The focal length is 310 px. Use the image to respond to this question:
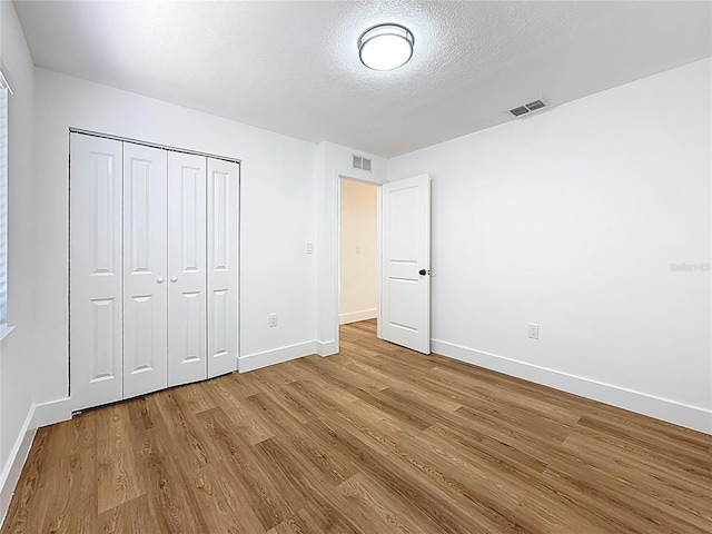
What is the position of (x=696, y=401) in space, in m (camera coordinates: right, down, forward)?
(2.26, 0.89, 2.06)

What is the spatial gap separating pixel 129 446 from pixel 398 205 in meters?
3.35

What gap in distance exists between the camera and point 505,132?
9.84 ft

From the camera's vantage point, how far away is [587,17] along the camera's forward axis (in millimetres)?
1632

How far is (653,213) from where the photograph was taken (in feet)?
7.23

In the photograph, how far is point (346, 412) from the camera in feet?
7.47

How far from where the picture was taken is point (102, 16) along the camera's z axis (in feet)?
5.32

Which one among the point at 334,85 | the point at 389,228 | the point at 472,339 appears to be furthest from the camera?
the point at 389,228

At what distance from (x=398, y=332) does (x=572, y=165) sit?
8.19 feet

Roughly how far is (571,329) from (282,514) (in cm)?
253

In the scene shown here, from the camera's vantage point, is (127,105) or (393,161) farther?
(393,161)

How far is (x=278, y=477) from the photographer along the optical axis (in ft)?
5.28

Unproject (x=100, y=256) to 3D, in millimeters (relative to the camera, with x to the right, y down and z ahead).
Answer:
(-1887, -78, 2299)

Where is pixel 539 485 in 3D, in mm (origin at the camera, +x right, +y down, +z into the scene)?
(921, 1101, 1566)

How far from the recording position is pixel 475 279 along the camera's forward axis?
3289mm

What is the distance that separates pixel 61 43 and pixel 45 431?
239 centimetres

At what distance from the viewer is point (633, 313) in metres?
2.30

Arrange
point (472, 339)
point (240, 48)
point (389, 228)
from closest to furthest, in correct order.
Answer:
point (240, 48) → point (472, 339) → point (389, 228)

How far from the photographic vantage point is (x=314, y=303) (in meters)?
3.61

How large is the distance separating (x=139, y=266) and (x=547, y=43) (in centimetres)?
320

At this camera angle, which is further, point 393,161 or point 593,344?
point 393,161

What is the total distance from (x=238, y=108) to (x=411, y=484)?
9.80 feet

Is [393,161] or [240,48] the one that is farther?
[393,161]
